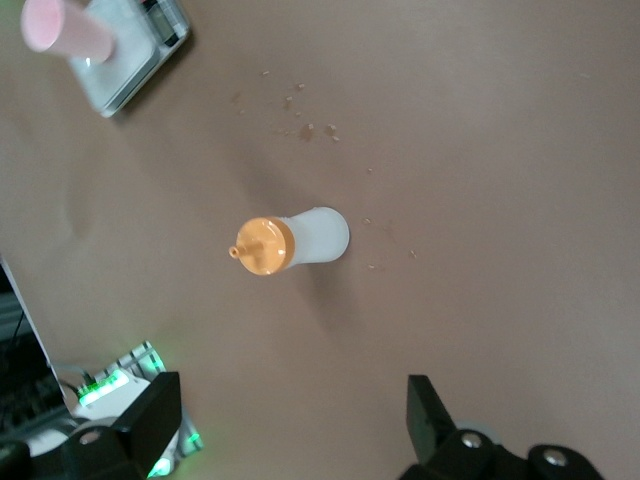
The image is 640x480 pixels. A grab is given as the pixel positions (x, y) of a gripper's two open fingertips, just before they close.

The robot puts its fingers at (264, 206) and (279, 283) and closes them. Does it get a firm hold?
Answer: Yes

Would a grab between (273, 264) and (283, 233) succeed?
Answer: No

